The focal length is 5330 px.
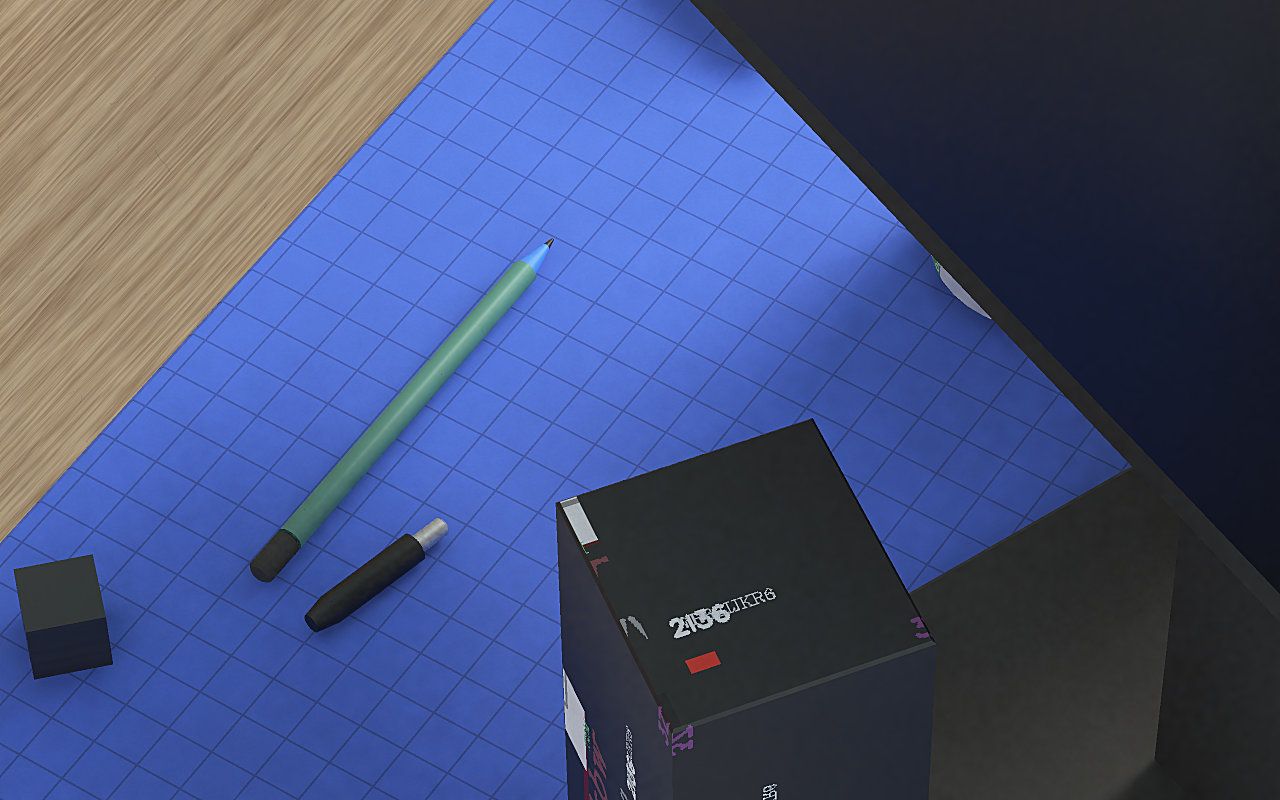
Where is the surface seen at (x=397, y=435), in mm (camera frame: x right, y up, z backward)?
(-68, -10, -1491)

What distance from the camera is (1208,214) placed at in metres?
1.219

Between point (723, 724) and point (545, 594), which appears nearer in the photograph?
point (723, 724)

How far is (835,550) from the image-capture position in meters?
1.229

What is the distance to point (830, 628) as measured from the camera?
1.215m

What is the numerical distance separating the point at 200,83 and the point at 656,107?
605 mm

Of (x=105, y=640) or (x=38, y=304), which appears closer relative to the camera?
(x=105, y=640)

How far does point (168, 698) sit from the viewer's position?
1.441 metres

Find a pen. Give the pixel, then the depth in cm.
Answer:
[397,416], 149.1 cm

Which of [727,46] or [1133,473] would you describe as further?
[727,46]

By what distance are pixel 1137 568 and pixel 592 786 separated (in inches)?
8.50

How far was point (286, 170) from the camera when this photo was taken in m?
2.250

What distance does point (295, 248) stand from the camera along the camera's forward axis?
5.052ft

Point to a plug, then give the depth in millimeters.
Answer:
(374, 576), 1455 millimeters

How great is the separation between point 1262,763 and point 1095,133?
0.195m

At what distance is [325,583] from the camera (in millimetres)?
1464

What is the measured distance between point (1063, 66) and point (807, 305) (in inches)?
11.27

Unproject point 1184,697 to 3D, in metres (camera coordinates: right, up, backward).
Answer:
(0.141, -0.077, -1.378)

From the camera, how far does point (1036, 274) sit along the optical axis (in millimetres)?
1312
